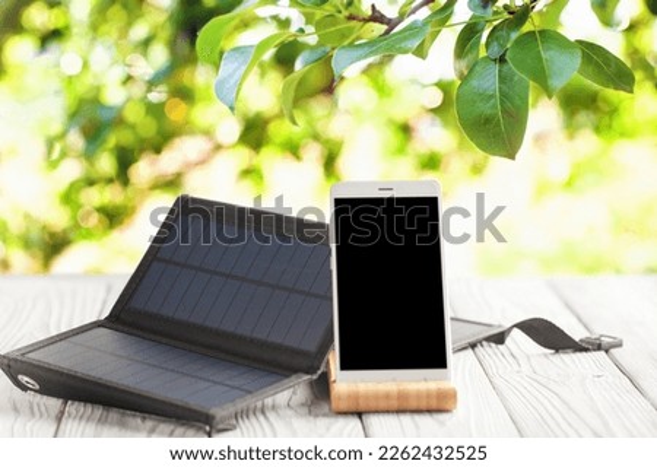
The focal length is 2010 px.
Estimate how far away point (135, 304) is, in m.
1.44
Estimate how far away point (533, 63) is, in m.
1.19
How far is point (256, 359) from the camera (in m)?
1.36
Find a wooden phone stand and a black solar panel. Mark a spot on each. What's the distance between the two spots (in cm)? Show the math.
Wooden phone stand: pixel (389, 394), depth ≈ 133.2 cm
Black solar panel: pixel (202, 317), depth ≈ 140.6 cm
Difference across the image ≈ 13.7 cm
Depth difference = 140.6 - 133.2 = 7.4 cm
Straight-line distance = sqrt(difference across the image^2 + depth difference^2) = sqrt(13.7^2 + 7.4^2) = 15.6 cm
